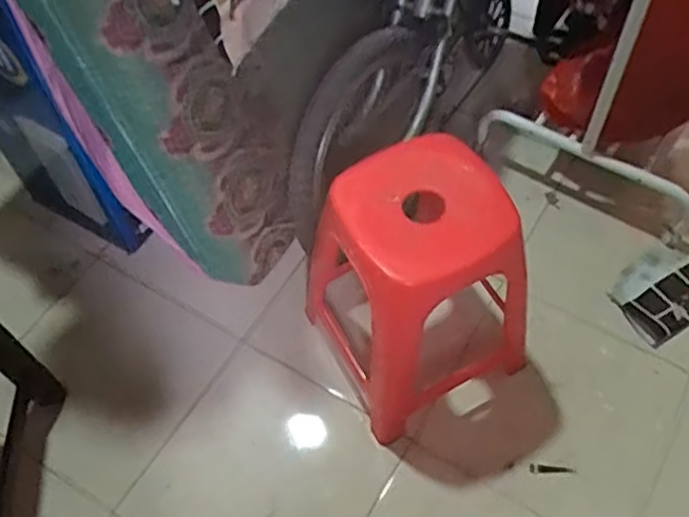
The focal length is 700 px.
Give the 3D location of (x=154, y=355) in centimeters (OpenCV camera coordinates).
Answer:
(-43.2, 22.0, 159.0)

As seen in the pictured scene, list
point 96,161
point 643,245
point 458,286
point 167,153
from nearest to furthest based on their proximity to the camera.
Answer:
point 458,286 < point 167,153 < point 96,161 < point 643,245

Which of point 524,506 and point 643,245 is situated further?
point 643,245

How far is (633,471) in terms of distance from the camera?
1266 mm

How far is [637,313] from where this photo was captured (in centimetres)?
143.7

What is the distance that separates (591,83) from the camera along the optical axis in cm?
143.2

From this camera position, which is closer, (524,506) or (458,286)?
(458,286)

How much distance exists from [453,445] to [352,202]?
1.806 feet

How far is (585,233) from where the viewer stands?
159.3 centimetres

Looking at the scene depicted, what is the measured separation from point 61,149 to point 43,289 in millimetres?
377

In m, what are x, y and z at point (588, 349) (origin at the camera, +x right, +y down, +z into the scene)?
(0.472, 0.177, 1.355)

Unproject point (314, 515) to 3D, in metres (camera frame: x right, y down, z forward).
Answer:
(-0.053, 0.458, 1.246)

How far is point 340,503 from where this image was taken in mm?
1254

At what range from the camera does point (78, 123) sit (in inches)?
48.04

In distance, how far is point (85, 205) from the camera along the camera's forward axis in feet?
4.850

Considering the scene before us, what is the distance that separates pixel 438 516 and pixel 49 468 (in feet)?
2.369

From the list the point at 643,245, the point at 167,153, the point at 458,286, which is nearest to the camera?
the point at 458,286

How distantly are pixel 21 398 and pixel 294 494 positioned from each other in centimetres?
55.8

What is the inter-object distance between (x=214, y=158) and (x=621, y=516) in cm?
95.8

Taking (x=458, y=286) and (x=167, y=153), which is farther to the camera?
(x=167, y=153)

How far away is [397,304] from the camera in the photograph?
1.074m

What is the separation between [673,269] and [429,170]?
0.691 meters

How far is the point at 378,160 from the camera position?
43.25 inches
